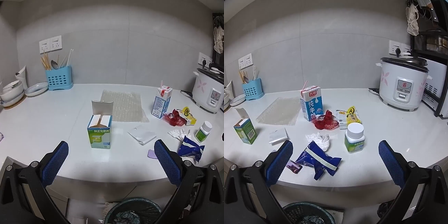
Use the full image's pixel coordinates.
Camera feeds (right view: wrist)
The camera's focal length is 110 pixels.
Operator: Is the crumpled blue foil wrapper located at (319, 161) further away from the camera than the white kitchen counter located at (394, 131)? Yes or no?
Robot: No
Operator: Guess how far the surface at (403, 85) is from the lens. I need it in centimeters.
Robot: About 33.9 cm
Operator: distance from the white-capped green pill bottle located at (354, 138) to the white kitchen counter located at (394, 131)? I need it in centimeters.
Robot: About 17.2 cm
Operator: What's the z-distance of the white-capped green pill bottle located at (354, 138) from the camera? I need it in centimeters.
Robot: About 22.4 cm
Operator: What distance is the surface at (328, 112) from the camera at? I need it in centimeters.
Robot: About 35.8 cm
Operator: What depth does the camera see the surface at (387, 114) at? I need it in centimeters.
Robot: About 39.2 cm
